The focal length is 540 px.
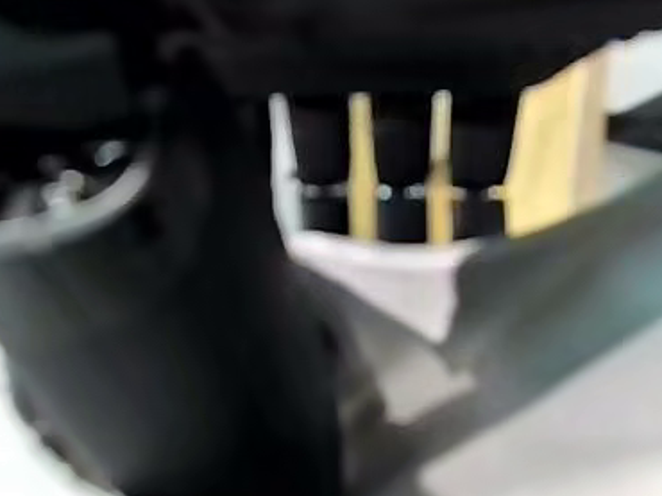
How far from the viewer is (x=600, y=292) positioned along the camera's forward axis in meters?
0.112

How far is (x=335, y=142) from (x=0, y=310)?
0.347ft

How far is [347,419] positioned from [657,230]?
8.1cm

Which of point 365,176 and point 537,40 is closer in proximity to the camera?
point 537,40

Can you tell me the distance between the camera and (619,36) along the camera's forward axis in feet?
0.186

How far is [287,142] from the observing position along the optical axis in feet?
0.517

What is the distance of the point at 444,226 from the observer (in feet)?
0.521

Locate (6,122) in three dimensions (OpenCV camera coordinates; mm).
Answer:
(-37, -15, 65)

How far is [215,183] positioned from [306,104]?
0.087m

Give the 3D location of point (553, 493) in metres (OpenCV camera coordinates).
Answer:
(0.034, 0.037, 0.082)

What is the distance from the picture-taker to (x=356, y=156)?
6.65 inches

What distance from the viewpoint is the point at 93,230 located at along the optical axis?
0.059m

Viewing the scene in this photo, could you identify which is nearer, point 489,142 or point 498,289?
point 498,289

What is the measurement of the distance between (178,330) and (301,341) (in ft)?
0.079

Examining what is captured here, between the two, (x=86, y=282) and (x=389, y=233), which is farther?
(x=389, y=233)

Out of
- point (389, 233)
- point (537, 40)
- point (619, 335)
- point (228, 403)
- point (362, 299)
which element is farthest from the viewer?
point (389, 233)

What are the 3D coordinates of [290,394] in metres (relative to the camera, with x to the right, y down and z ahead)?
(-0.006, 0.022, 0.088)

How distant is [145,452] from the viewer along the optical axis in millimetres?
80

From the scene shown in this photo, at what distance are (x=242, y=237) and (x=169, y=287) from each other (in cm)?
1.1

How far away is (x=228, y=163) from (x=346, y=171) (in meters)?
0.098

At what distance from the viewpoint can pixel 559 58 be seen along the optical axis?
61 mm

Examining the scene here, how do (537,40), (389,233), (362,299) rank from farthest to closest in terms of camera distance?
(389,233), (362,299), (537,40)

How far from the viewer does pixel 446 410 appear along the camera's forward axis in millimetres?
106
